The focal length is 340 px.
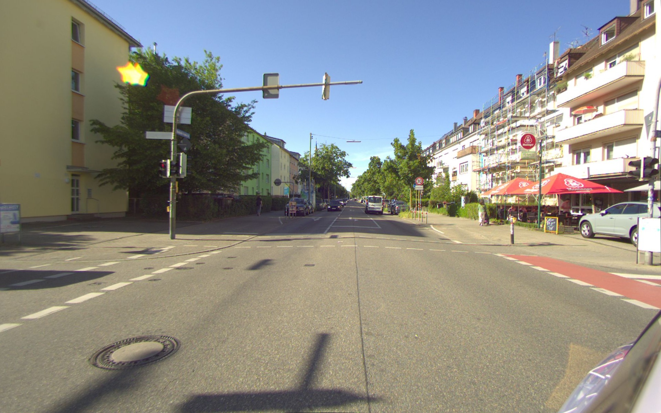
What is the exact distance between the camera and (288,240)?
40.9 feet

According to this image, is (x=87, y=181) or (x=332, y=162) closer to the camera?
(x=87, y=181)

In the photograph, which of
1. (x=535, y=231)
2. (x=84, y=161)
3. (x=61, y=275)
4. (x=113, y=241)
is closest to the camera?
(x=61, y=275)

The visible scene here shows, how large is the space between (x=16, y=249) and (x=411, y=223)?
19.3m

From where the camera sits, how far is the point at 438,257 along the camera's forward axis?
8847 mm

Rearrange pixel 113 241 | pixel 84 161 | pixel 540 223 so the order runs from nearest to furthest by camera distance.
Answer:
pixel 113 241 < pixel 540 223 < pixel 84 161

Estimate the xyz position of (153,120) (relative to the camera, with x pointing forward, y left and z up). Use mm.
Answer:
(19488, 9851, 4523)

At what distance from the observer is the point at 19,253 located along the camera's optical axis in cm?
945

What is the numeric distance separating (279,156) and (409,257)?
6936cm

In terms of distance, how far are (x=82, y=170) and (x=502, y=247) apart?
2127 centimetres

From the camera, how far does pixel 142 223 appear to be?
729 inches

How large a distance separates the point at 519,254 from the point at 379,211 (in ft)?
87.5

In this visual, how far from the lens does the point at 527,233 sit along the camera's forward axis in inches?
618

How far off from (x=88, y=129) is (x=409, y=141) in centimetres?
2453

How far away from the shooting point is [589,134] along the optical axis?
76.7 ft

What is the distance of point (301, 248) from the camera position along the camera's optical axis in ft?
33.9

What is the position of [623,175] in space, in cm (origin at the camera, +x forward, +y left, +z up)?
(1818, -1585, 142)

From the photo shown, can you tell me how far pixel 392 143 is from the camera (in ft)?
106

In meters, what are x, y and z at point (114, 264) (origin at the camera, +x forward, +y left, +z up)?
(8.09, 5.00, -1.42)

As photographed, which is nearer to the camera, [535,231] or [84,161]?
[535,231]

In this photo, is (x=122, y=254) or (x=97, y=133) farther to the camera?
(x=97, y=133)

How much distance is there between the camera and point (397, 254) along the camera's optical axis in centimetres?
925

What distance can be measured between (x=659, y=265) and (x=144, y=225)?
1933 centimetres
